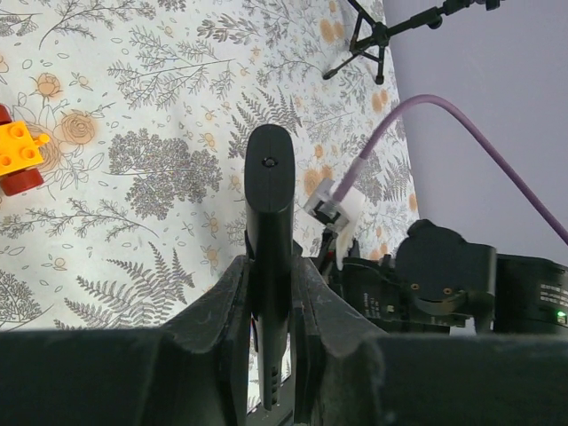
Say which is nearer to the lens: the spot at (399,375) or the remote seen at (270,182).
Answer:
spot at (399,375)
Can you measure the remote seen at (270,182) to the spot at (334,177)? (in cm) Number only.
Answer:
52.3
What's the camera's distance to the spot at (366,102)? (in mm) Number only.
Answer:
719
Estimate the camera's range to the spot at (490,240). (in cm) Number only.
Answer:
80.9
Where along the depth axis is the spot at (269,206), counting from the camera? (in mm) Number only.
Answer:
102
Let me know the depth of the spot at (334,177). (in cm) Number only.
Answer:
61.9
